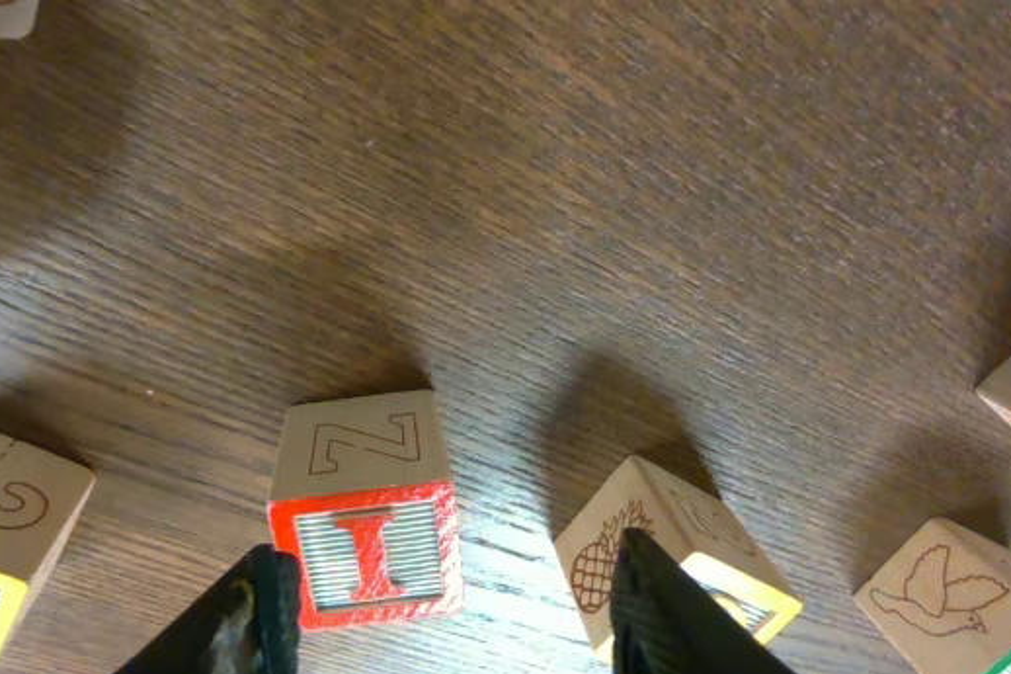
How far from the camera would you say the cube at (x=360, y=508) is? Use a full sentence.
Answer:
In this image, the depth of the cube at (x=360, y=508) is roughly 0.103 m.
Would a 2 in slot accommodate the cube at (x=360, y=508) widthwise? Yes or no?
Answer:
Yes
